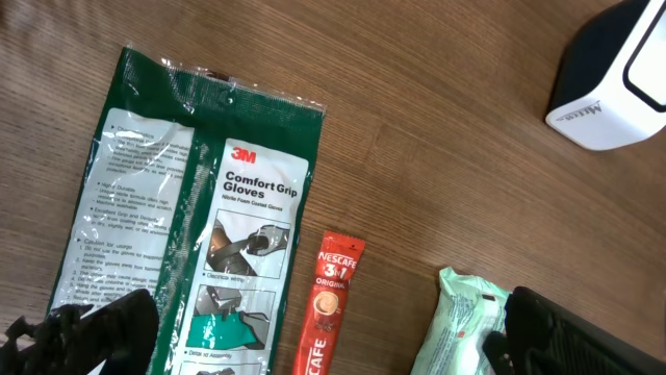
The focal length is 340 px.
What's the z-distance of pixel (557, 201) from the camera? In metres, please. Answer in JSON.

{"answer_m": 0.338}

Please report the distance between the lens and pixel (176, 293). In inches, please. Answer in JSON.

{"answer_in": 8.0}

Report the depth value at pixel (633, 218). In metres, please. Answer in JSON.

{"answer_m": 0.377}

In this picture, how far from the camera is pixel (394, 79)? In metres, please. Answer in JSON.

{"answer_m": 0.281}

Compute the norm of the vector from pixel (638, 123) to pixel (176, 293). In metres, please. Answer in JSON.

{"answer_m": 0.398}

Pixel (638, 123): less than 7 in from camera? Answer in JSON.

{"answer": false}

